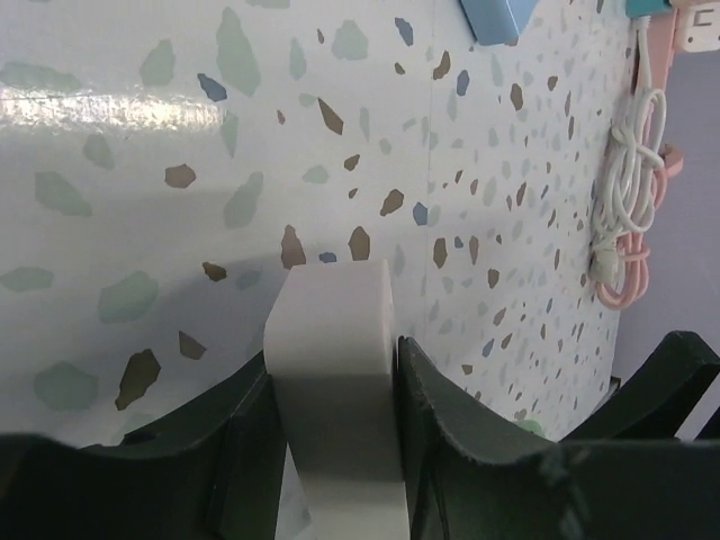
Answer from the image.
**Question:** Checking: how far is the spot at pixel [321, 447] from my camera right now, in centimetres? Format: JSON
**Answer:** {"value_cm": 12}

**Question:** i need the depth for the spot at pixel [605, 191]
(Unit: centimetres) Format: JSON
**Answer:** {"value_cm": 46}

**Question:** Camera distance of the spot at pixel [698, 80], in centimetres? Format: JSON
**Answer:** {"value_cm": 56}

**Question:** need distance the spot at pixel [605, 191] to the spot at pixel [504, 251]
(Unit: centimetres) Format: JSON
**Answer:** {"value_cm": 20}

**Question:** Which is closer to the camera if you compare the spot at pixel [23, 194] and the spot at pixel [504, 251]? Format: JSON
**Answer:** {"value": "spot at pixel [23, 194]"}

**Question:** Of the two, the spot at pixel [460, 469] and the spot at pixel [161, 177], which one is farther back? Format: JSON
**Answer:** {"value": "spot at pixel [161, 177]"}

